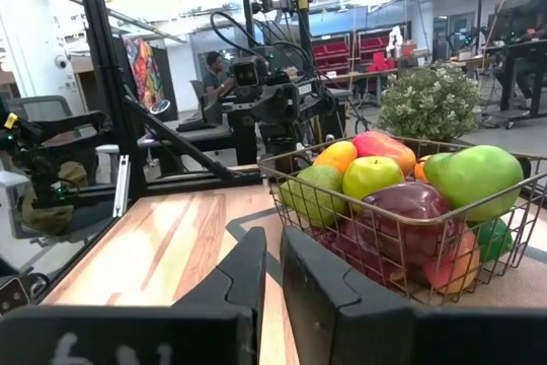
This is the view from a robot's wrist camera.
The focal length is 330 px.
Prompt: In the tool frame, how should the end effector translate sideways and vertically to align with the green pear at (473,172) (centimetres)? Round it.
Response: The sideways and vertical offset from the gripper's axis to the green pear at (473,172) is 20 centimetres to the right and 4 centimetres down.

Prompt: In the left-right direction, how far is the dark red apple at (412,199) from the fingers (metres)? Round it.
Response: Roughly 0.14 metres to the right for the dark red apple at (412,199).

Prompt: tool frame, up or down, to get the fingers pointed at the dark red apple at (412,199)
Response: For pointing at the dark red apple at (412,199), the required vertical shift in the end effector's frame is down.

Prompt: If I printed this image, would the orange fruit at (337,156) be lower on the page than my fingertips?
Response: No.

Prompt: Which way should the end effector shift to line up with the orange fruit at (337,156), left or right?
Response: I'm going with right.

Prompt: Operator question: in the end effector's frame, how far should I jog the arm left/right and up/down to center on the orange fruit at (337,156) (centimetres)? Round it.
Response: To center the orange fruit at (337,156) on the tool axis, the gripper moves 11 centimetres to the right and 6 centimetres down.

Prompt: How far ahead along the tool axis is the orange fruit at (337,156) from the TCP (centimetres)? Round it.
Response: 31 centimetres.

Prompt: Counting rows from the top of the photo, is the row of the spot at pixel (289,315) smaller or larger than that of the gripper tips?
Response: The row number is larger for the spot at pixel (289,315).

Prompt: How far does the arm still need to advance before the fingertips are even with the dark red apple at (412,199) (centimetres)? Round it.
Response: Still 17 centimetres.

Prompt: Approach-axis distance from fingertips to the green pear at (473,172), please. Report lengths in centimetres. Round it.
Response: Roughly 19 centimetres ahead of the tips.

